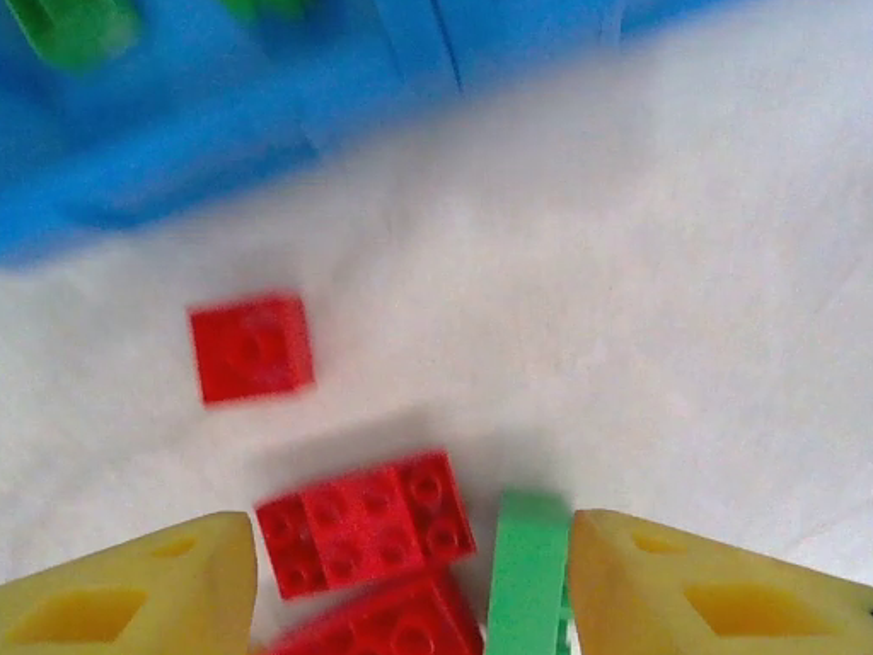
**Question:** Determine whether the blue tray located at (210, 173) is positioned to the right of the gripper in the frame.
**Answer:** nope

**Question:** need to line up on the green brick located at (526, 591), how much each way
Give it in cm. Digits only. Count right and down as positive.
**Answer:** 3.3, 8.2

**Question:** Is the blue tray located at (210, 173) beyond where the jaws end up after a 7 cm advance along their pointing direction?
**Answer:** yep

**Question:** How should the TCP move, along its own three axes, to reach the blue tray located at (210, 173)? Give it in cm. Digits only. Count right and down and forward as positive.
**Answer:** -5.5, -2.0, 11.7

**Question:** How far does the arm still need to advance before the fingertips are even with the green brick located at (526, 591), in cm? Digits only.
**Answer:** 6.1

